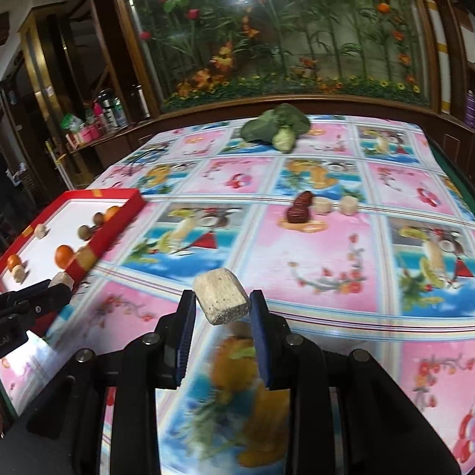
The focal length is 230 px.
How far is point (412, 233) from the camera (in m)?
0.175
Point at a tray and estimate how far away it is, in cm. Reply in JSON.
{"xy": [106, 234], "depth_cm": 27.3}
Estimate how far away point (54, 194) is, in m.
2.964
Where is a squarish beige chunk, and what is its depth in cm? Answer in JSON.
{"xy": [221, 300], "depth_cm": 10.8}
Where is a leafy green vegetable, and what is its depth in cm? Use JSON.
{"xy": [276, 128], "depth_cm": 35.5}
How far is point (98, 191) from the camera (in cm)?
36.8
